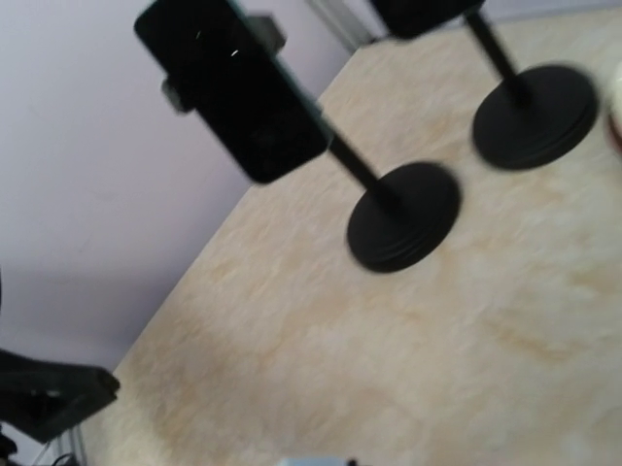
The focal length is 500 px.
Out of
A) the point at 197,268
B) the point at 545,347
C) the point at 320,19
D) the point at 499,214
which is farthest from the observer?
the point at 320,19

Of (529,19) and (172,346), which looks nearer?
(529,19)

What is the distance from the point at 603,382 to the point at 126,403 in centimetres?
53.5

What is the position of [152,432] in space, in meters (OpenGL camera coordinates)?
(-0.168, -0.217, -0.505)

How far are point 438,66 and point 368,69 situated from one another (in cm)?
15.1

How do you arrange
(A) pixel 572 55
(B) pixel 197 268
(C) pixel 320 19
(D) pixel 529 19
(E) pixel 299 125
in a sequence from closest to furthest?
(E) pixel 299 125 < (A) pixel 572 55 < (D) pixel 529 19 < (B) pixel 197 268 < (C) pixel 320 19

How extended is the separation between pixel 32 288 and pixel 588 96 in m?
0.69

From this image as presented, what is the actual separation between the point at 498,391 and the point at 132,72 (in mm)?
603

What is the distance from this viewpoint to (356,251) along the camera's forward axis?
17.01 inches

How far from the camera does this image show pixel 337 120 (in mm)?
647

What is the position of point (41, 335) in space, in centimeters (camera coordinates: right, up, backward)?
(-38.1, -14.6, -65.4)

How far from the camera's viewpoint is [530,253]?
0.32 m

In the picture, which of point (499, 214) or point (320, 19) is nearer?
point (499, 214)

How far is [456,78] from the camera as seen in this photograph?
51.0cm

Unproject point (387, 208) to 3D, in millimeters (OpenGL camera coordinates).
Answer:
(69, 22, -419)

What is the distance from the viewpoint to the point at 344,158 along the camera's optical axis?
38.3cm

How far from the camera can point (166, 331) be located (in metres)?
0.62

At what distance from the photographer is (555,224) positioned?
316 mm

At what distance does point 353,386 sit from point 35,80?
21.71 inches

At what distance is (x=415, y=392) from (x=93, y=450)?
46.0 cm

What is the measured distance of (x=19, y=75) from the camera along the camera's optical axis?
57.6cm

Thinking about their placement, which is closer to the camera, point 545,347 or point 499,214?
point 545,347

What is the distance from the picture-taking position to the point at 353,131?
599 millimetres
